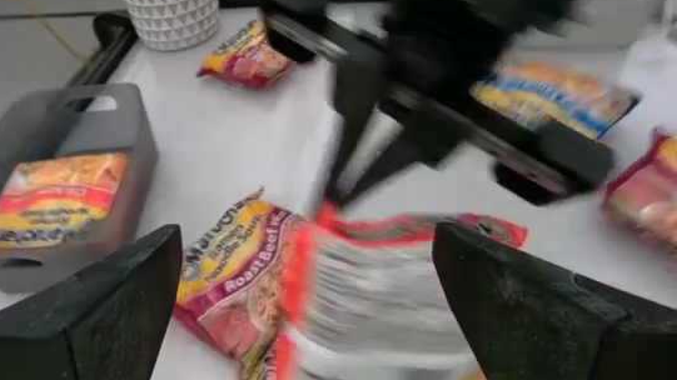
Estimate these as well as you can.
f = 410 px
- Estimate how much forward motion is left before the fingertips come level with the blue-and-yellow packet at pixel x=536, y=91.
A) 12.3 in B) 3.3 in C) 1.7 in D) 6.4 in
- A) 12.3 in
- Check whether the blue-and-yellow packet at pixel x=536, y=91 lies right of the TCP.
A) No B) Yes
- B) Yes
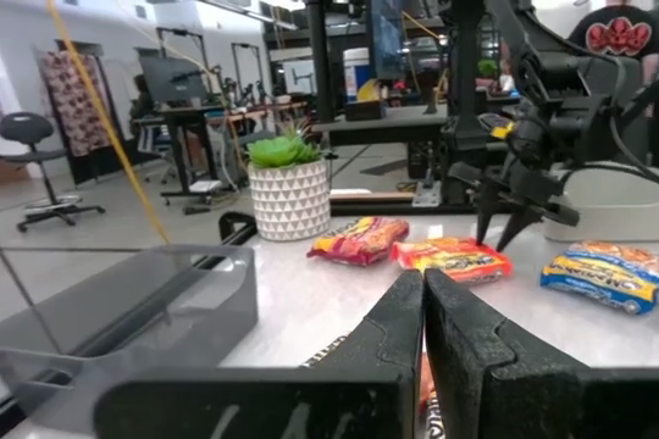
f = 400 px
- Estimate how much forward motion is left before the fingertips come level with the blue-and-yellow packet at pixel x=621, y=274.
A) 6.4 in B) 3.7 in C) 11.2 in
- C) 11.2 in
- Check whether the blue-and-yellow packet at pixel x=621, y=274 lies right of the TCP.
A) Yes B) No
- A) Yes
